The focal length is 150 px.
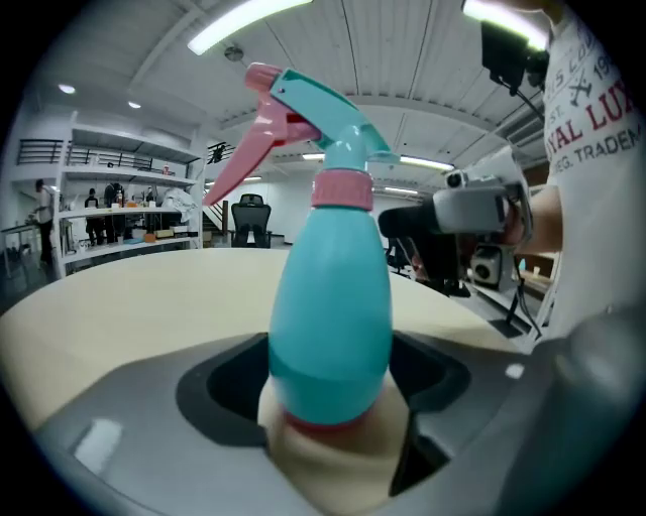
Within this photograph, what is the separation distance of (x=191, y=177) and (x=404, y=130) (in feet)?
12.61

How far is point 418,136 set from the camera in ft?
7.20

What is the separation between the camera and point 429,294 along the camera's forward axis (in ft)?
0.99

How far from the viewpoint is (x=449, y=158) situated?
2.58 m

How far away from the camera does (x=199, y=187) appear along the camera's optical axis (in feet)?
6.04

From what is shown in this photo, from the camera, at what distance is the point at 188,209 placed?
5.496ft

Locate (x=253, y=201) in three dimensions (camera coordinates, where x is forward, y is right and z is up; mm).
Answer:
(1809, -926, 756)

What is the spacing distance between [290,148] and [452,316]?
4.50m

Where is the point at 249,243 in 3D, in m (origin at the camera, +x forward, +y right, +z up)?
(1.931, -1.016, 0.210)

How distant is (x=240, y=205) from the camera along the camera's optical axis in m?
1.73

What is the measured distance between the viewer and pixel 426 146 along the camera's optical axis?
2447mm

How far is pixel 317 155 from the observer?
2.97 meters

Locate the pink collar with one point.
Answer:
(341, 187)
